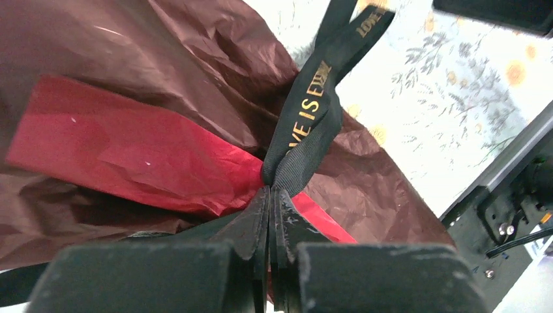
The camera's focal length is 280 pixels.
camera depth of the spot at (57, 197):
6 inches
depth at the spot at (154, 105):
6 inches
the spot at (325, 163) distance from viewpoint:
8 inches
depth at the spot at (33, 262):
6 inches
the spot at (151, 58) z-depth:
5 inches
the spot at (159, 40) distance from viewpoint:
6 inches
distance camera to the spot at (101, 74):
5 inches
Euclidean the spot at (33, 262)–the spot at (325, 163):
7 inches
